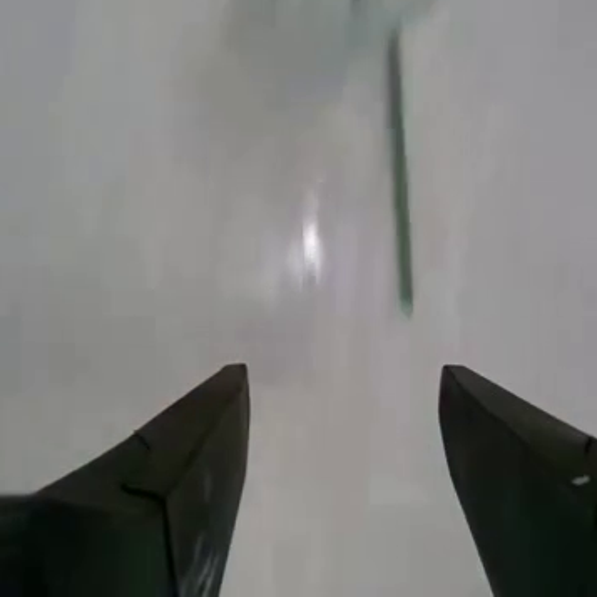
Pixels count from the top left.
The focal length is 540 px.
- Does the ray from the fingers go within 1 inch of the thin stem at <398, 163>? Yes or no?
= No
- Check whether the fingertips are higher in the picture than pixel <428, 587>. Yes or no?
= Yes
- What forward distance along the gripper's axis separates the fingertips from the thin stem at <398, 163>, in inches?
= 5.5
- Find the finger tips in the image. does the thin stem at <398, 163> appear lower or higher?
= Higher
